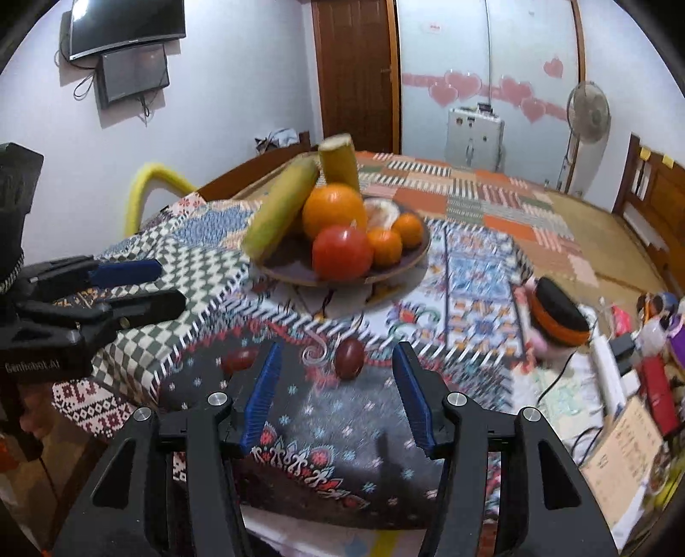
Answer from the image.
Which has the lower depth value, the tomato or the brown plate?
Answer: The tomato, by the look of it.
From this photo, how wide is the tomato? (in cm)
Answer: About 4.8 cm across.
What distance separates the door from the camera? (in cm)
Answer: Around 202.5 cm.
